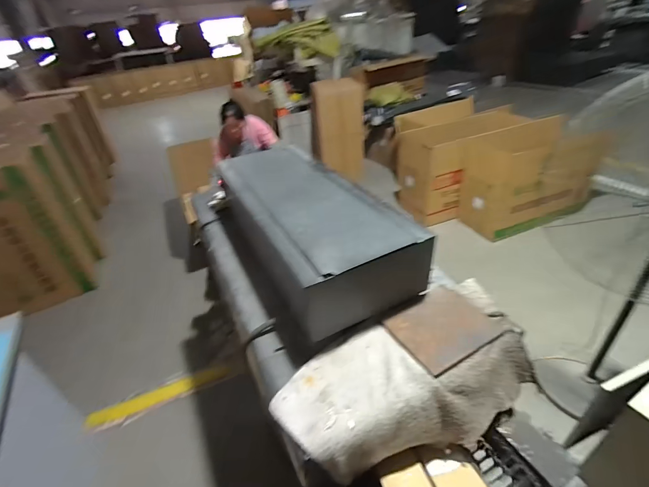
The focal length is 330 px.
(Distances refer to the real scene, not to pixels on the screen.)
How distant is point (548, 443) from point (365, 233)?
66.4 cm

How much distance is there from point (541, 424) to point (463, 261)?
4.039 feet

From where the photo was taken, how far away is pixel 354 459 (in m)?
0.574

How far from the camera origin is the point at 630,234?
137.4 centimetres

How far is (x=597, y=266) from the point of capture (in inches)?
60.01

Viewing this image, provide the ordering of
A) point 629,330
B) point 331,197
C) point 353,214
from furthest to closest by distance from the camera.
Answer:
point 629,330
point 331,197
point 353,214

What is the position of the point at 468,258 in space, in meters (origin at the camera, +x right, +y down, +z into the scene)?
(1.090, 0.115, 2.504)

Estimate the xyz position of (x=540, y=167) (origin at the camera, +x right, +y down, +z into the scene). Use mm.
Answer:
(1491, -527, 2285)

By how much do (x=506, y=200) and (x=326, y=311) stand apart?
7.234 feet

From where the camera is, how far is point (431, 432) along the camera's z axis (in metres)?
0.622

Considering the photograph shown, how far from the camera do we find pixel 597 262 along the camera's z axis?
1.525 m

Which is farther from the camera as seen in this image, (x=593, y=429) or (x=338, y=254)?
(x=593, y=429)

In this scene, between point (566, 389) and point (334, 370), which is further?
point (566, 389)

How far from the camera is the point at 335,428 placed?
22.57 inches

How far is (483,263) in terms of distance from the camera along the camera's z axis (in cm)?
246.3

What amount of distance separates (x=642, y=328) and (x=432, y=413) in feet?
3.982

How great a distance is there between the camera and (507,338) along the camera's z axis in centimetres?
69.9

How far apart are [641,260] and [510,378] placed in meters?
1.166

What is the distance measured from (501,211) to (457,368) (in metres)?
2.175

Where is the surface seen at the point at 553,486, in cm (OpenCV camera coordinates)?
(50.3, 53.4, 72.8)

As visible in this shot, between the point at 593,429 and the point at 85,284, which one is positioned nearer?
the point at 593,429

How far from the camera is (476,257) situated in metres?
2.482

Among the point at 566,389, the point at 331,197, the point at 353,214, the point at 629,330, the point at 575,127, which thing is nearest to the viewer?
the point at 353,214
